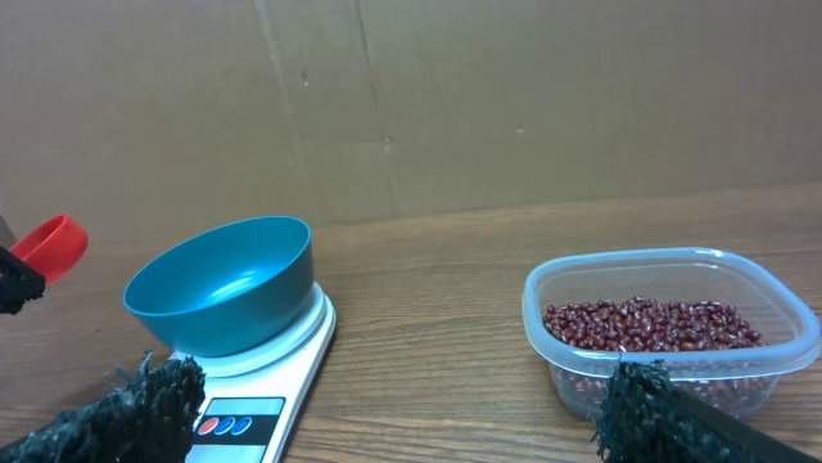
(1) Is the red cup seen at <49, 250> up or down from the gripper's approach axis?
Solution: In the gripper's frame, pointing straight at the red cup seen at <49, 250> requires the gripper to move down.
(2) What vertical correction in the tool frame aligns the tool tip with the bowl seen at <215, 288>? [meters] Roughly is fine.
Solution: The up/down offset of the bowl seen at <215, 288> from the tool axis, in gripper coordinates, is 0.17 m down.
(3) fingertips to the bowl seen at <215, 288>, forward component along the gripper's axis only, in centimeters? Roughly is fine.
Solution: 30 cm forward.
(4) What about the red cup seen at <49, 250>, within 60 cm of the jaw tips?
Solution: Yep
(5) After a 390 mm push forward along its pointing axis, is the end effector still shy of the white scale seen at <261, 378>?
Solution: Nope
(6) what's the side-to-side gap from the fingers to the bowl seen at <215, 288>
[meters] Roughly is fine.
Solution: 0.21 m left, roughly.
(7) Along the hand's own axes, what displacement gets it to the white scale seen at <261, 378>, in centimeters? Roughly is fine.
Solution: It's 12 cm left, 18 cm down and 19 cm forward in the gripper's frame.
